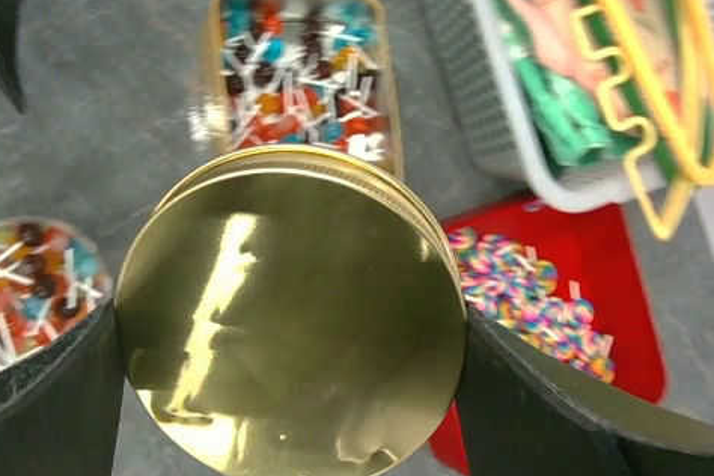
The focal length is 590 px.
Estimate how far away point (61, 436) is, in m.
0.102
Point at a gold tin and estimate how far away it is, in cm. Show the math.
Position in the image: (292, 347)
Edge pixels: (118, 319), (464, 319)
Size in the image = 464 - 118 = 346 px
True size ≈ 7.8 cm
Depth = focal length · true size / size in the image = 590 · 7.8 / 346 = 13.3 cm
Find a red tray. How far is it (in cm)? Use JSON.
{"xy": [586, 244], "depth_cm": 48.1}
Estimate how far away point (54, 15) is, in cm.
36.9
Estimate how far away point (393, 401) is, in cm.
13.5
